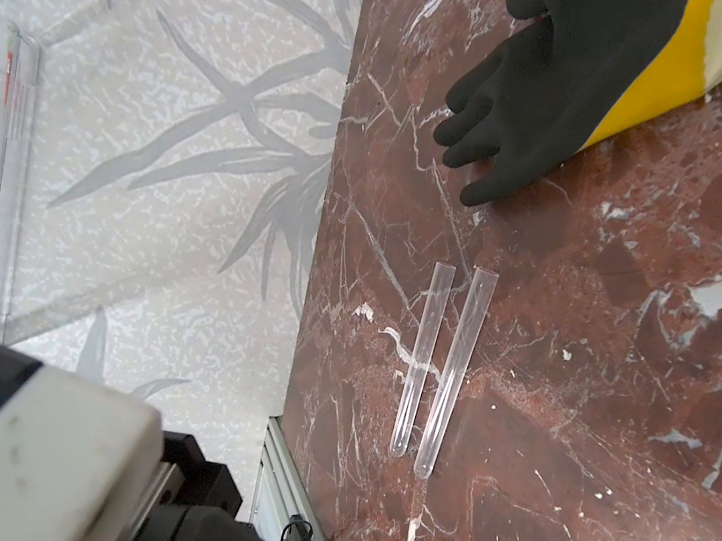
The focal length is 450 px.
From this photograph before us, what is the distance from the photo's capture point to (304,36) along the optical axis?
66.7 cm

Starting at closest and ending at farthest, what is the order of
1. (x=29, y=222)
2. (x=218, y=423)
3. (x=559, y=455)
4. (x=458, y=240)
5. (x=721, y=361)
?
(x=721, y=361), (x=559, y=455), (x=458, y=240), (x=29, y=222), (x=218, y=423)

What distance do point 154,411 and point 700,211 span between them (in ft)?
0.655

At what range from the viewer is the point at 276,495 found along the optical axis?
0.644 m

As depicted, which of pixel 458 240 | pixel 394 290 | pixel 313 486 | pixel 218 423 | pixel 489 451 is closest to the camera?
pixel 489 451

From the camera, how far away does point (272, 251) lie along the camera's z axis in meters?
0.706

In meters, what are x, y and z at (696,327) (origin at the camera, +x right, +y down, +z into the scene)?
(0.136, 0.021, 0.160)

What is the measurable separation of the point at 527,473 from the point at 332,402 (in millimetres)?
312

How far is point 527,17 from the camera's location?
27.7 cm

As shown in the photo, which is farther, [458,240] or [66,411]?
[458,240]

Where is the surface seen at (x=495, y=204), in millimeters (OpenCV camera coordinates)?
(92, -41, 297)

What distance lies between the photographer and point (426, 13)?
0.439 metres

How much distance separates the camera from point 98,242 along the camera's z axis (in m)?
0.643

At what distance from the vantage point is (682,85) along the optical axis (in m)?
0.176

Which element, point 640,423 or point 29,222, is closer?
point 640,423

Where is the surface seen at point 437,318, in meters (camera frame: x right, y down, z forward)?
(0.060, 0.035, 0.338)

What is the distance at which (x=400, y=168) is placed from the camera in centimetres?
44.1

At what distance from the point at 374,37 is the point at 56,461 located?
559mm

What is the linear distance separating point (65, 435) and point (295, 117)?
643 millimetres

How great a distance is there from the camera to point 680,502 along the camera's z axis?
15.3 cm

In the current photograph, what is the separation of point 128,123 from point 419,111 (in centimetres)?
39.2

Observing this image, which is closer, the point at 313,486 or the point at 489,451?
the point at 489,451

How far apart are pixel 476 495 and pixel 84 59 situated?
621 mm
